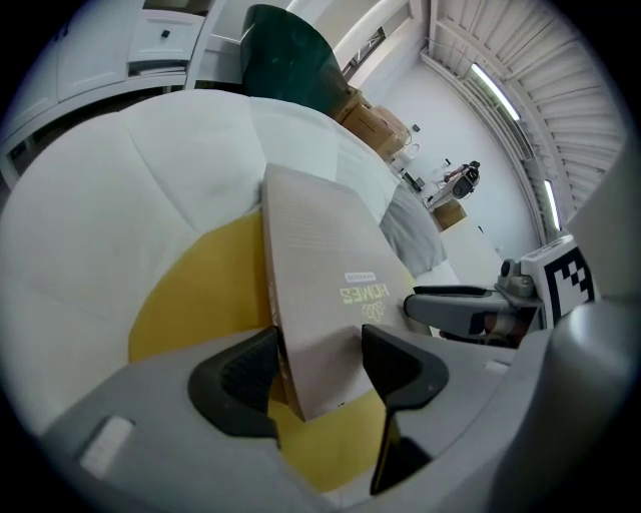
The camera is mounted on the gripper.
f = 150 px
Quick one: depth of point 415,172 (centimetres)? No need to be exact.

301 centimeters.

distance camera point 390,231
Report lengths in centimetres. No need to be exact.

34 centimeters.

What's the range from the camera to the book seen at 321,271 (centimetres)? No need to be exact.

11 centimeters.

